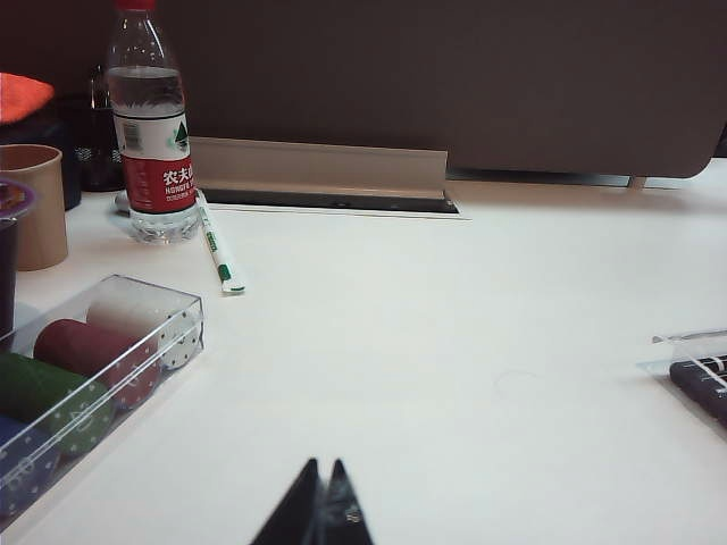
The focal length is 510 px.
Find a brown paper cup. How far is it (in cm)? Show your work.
Position in the image: (43, 239)
Opposite edges: (30, 144), (37, 269)
Size in pixels = sqrt((37 - 30)^2 + (269 - 144)^2) = 125 px
Real size ≈ 11.1 cm
Distance = focal length * real size / size in pixels = 510 * 11.1 / 125 = 45.3 cm
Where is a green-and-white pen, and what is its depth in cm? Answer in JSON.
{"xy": [233, 284], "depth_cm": 44.8}
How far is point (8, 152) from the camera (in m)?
0.449
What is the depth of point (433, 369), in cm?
37.2
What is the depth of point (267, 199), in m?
0.647
